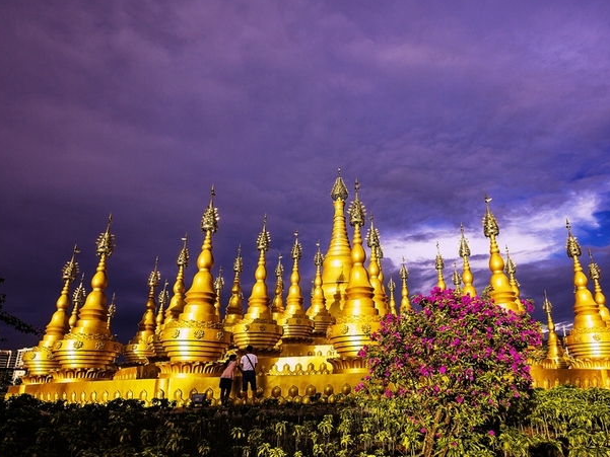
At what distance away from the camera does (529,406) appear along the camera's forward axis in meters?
10.3

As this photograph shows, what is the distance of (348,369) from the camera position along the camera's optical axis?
15064 mm

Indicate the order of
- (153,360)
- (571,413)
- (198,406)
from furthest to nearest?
(153,360)
(198,406)
(571,413)

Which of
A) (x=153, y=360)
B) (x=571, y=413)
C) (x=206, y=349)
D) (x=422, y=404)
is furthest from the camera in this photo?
(x=153, y=360)

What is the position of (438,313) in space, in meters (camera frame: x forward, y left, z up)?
(7.71, -2.68, -1.73)

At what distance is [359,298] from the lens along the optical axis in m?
17.0

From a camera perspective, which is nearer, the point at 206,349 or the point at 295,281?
the point at 206,349

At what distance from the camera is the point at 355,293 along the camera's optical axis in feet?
56.4

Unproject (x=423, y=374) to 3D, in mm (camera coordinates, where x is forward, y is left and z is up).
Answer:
(7064, -2191, -2721)

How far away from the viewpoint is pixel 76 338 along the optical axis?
1972cm

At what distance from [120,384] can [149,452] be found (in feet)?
35.8

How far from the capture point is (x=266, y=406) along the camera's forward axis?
12133 mm

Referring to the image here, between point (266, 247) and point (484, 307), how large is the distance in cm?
1946

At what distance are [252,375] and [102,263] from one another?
12791 millimetres

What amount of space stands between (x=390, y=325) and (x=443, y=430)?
2.25m

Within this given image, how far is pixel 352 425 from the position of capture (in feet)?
30.5

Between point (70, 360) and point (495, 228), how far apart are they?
23546 mm

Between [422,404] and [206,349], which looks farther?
[206,349]

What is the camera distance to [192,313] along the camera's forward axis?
17235mm

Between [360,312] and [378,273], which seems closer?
[360,312]

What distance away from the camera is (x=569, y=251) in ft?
78.2

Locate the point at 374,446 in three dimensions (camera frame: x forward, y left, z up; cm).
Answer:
(775, -140, -445)

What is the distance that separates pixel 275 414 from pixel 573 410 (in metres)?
7.54
